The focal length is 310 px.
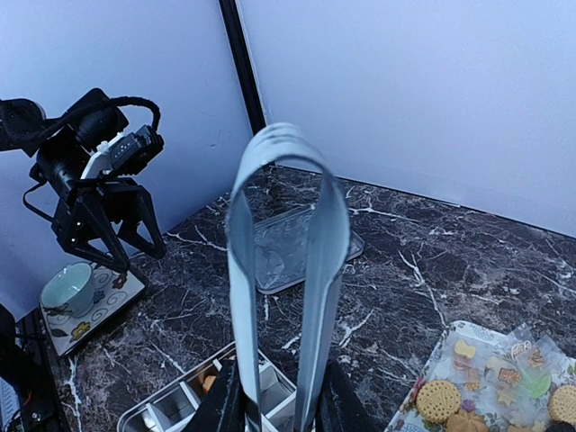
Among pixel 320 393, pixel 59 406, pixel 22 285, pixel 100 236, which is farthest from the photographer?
pixel 22 285

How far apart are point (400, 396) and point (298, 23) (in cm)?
69.2

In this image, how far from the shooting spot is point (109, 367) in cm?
36.8

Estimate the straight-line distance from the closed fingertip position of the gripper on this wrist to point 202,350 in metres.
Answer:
0.33

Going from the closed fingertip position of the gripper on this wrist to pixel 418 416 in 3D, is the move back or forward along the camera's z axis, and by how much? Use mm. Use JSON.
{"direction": "forward", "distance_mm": 150}

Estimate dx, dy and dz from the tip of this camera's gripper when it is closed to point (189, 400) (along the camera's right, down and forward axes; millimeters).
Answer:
(-100, 150, 196)

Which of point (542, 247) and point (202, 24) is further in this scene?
point (202, 24)

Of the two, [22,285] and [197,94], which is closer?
[22,285]

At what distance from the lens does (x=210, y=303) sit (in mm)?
452

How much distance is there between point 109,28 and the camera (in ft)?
1.62

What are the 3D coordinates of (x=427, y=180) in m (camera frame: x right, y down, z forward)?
(0.299, -0.074, 0.575)

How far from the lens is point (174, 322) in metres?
0.43

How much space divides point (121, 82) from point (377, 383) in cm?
69.6

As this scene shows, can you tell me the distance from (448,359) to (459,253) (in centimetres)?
19.7

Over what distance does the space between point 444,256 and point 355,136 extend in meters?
0.34

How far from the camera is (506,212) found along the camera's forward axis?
1.573ft

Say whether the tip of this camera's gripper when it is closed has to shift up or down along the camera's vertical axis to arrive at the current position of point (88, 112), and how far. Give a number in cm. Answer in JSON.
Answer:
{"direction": "up", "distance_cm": 16.7}

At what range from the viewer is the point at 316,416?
67 millimetres

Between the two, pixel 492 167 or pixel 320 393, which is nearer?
pixel 320 393

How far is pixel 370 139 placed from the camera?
62.5 centimetres

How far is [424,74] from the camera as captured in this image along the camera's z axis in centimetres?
46.7

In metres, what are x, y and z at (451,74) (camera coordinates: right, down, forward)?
(0.293, -0.243, 0.432)

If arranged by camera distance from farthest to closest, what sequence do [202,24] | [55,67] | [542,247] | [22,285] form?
[202,24] > [22,285] > [55,67] > [542,247]

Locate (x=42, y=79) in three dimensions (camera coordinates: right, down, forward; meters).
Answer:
(-0.458, -0.265, 0.432)

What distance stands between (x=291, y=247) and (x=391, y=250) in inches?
6.59

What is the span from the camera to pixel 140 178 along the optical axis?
64.7cm

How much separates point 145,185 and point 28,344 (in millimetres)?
431
